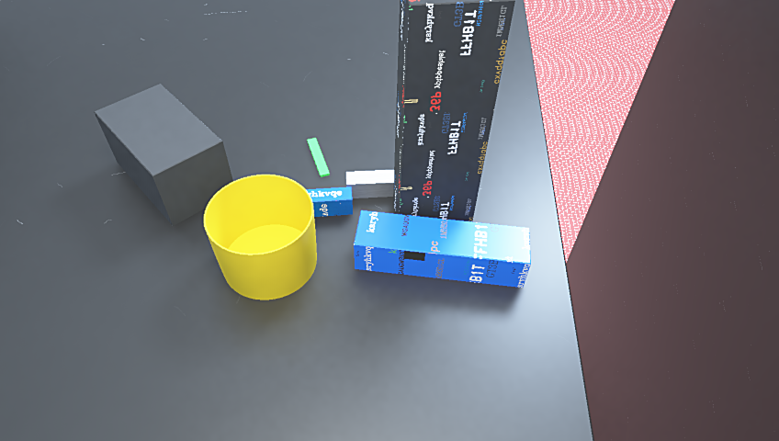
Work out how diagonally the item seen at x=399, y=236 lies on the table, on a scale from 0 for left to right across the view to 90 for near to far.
7°
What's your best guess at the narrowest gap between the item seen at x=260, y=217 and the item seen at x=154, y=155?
2 inches
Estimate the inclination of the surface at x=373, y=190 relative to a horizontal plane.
90°
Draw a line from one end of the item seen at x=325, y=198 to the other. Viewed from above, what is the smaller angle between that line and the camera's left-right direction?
6°
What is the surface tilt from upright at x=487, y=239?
90°
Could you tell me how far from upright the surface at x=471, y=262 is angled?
1°
